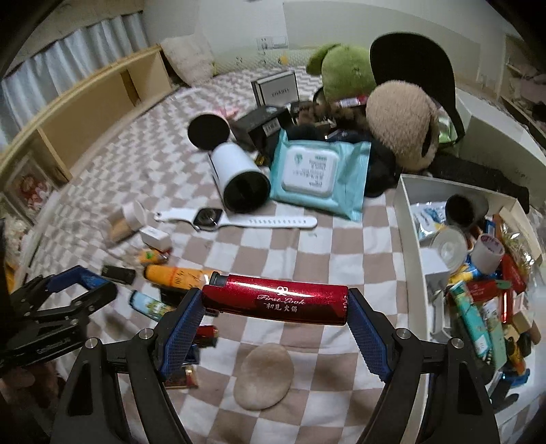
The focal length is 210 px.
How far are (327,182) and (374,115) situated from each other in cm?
15.1

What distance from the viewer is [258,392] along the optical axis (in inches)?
5.59

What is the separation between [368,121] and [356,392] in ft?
1.189

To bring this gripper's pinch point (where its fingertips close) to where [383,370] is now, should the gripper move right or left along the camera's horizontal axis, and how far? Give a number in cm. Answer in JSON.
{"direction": "right", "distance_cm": 3.9}

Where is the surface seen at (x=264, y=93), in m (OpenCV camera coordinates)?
(-0.026, -0.368, 0.460)

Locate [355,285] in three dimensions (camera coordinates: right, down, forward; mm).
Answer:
(85, 54, 209)

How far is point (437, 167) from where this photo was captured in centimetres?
27.0

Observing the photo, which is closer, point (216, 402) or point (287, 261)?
point (216, 402)

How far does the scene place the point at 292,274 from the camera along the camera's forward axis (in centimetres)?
22.6

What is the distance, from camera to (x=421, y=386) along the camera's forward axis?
4.07 inches

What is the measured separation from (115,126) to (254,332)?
1.024 m

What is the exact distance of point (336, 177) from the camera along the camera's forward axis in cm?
25.4

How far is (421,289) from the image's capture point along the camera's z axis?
0.500 ft

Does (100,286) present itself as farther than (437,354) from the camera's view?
Yes

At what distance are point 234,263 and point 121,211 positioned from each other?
0.758ft

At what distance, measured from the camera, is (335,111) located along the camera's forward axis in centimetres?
34.0

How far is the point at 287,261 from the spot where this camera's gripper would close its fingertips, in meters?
0.108

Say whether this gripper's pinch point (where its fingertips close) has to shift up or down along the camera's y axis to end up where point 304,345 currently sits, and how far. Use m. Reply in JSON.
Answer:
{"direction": "down", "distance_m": 0.070}

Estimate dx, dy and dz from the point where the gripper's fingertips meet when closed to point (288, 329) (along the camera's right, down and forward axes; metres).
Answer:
(0.013, 0.056, 0.065)

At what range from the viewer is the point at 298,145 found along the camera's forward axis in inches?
10.64

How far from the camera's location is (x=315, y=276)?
0.730 ft

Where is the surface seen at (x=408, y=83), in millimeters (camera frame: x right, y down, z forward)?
(235, -267, 241)

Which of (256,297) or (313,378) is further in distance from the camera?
(313,378)

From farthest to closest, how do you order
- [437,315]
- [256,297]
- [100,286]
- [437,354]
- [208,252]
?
[208,252] > [437,315] > [100,286] > [256,297] > [437,354]

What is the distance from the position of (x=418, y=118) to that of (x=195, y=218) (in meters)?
0.368

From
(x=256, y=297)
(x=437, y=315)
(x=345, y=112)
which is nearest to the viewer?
(x=256, y=297)

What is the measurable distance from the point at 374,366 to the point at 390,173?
27.6cm
